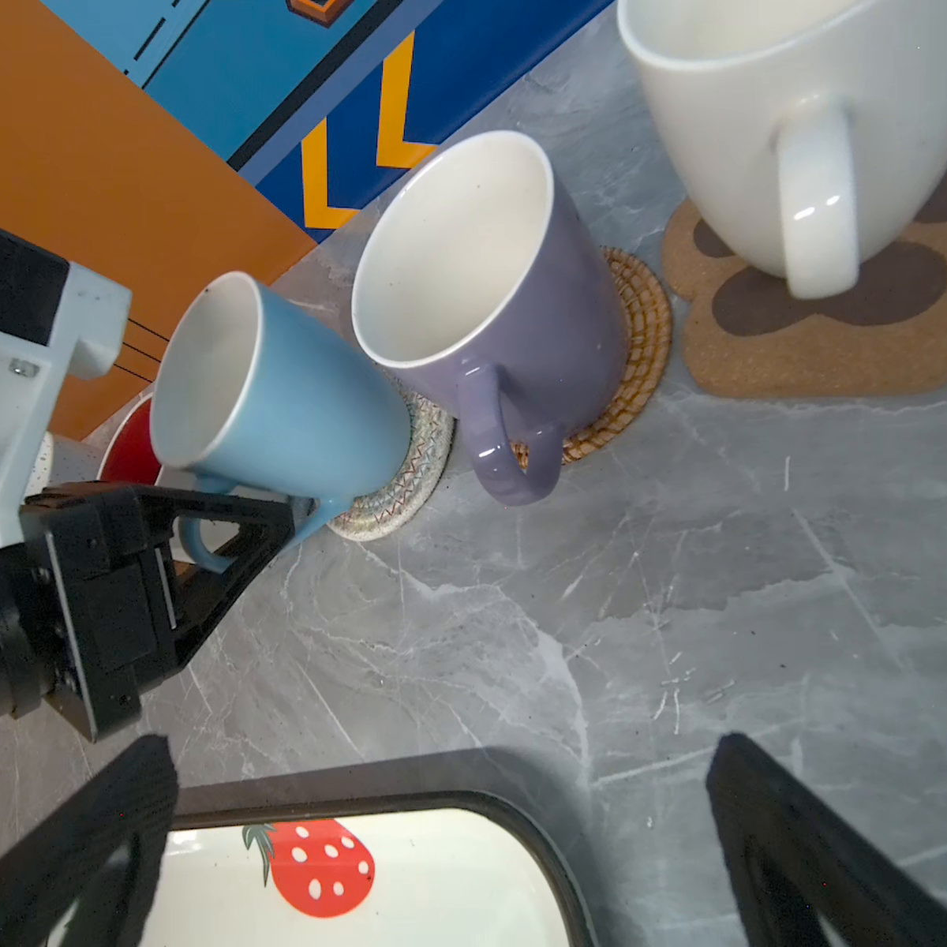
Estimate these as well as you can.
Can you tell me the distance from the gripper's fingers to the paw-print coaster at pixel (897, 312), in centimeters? Close to 19.2 centimeters.
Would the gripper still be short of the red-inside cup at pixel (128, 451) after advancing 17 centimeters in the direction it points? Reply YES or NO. YES
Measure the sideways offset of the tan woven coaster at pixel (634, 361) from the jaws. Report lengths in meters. It's 0.082 meters right.
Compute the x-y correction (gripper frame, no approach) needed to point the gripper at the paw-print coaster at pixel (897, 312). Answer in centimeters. To line the gripper up with the paw-print coaster at pixel (897, 312) in its own frame, it should move 14.8 centimeters right and 4.9 centimeters up.
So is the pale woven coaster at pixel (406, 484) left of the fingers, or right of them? Left.
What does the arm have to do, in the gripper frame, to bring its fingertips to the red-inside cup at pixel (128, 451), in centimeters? The hand-frame displacement from the fingertips to the red-inside cup at pixel (128, 451) is 19.0 centimeters left, 5.4 centimeters down and 23.0 centimeters forward.
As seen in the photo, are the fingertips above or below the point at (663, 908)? The fingertips appear above the point at (663, 908) in the photo.
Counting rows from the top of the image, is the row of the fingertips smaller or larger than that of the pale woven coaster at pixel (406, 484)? The row number is larger for the fingertips.
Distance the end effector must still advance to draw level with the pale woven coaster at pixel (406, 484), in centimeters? Around 18.3 centimeters forward.
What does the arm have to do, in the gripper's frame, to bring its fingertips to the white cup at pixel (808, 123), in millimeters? In the end effector's own frame, reaching the white cup at pixel (808, 123) takes a move of 80 millimeters right, 96 millimeters up and 70 millimeters forward.
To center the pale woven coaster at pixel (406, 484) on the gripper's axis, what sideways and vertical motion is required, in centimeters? The sideways and vertical offset from the gripper's axis to the pale woven coaster at pixel (406, 484) is 1.9 centimeters left and 5.0 centimeters down.
